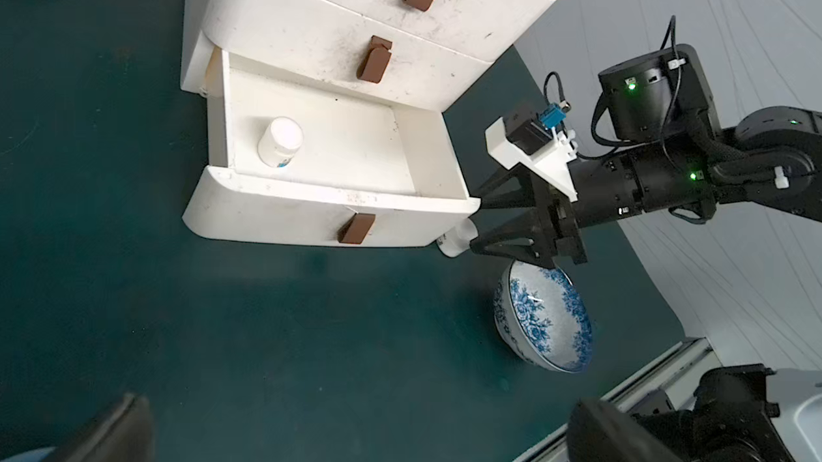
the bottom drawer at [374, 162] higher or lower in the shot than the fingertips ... higher
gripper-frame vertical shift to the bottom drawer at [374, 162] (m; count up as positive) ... -0.12
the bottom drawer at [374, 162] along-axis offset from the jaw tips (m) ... 0.38
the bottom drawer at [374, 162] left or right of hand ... right
